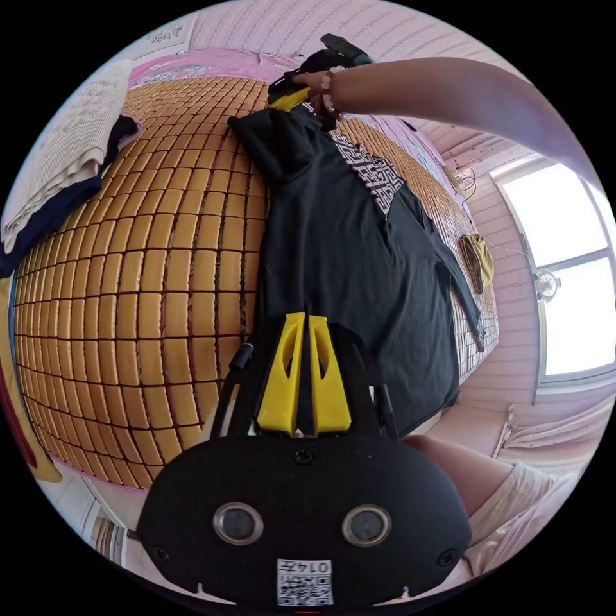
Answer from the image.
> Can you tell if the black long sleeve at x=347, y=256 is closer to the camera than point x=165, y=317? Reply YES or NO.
NO
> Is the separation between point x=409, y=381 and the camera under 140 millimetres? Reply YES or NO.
NO
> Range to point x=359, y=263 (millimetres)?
Point x=359, y=263 sits about 268 millimetres away.
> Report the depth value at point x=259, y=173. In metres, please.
0.221 metres.
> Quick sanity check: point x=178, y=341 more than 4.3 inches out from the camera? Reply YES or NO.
YES
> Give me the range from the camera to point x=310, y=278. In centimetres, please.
Maybe 22.2 centimetres.
